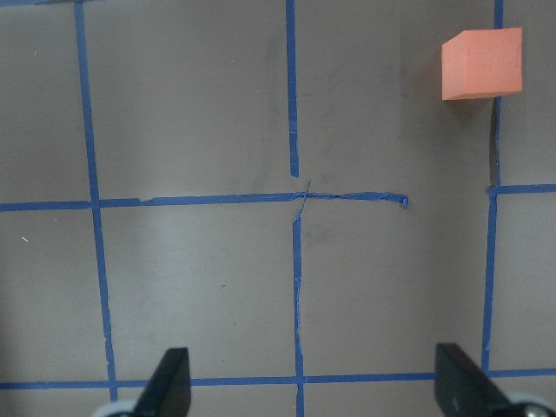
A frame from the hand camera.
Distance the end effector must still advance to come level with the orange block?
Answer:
approximately 26.4 centimeters
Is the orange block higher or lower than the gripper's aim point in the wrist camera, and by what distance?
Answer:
up 18.1 centimeters
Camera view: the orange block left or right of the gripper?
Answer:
right
